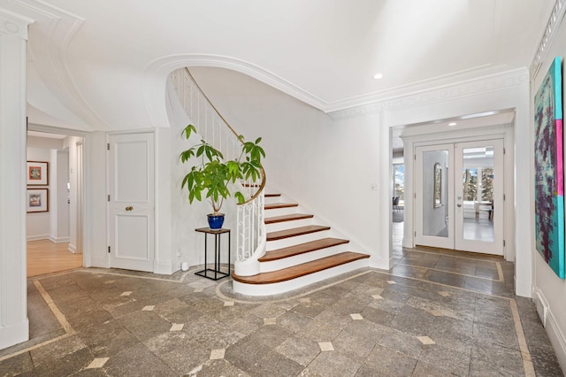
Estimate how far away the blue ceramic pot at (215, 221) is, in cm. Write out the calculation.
Edges: (207, 219), (224, 219)
Physical size ~ 24.9 cm
Apparent size = 224 - 207 = 17 px
Focal length ~ 270 px
Depth = focal length * physical size / apparent size = 270 * 24.9 / 17 = 395.5 cm
